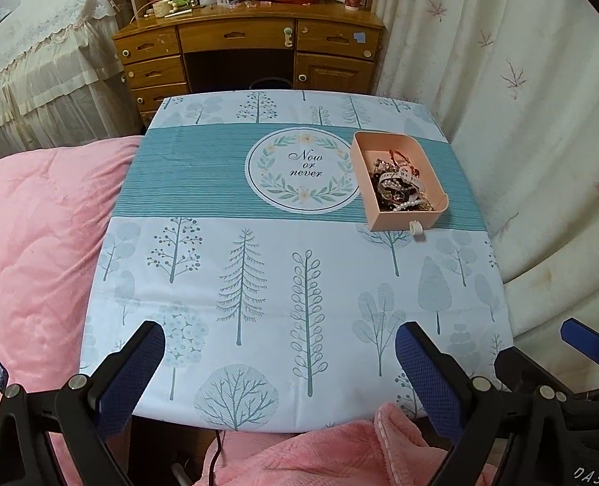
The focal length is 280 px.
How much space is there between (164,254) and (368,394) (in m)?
0.34

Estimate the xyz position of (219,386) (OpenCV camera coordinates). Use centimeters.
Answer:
(-9.2, 17.3, 28.6)

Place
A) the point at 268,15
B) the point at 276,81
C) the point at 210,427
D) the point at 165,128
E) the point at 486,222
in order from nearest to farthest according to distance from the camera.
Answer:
the point at 210,427 → the point at 486,222 → the point at 165,128 → the point at 268,15 → the point at 276,81

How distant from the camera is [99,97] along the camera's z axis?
94.0 cm

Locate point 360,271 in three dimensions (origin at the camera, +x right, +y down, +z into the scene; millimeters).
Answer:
(85, 39, 370)

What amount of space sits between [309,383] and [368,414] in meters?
0.09

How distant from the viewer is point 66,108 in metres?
0.94

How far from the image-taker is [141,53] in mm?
870

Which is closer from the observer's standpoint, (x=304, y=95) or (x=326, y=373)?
(x=326, y=373)

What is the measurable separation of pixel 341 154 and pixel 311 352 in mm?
340

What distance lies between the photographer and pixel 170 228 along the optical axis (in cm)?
38.4

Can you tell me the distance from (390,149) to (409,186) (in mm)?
99

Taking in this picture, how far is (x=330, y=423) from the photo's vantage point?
27.4 centimetres

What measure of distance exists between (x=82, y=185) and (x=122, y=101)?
2.876ft

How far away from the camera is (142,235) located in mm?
374

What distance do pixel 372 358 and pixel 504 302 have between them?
0.26 metres

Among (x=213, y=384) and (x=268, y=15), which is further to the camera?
(x=268, y=15)

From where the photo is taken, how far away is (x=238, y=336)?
1.043 ft

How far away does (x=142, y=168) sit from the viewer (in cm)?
43.8

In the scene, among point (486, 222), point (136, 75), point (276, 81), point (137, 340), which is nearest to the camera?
point (137, 340)

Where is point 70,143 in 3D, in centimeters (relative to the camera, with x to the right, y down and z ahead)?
(-137.7, -62.1, 115.4)

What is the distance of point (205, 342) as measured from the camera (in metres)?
0.31

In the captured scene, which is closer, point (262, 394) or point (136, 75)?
point (262, 394)
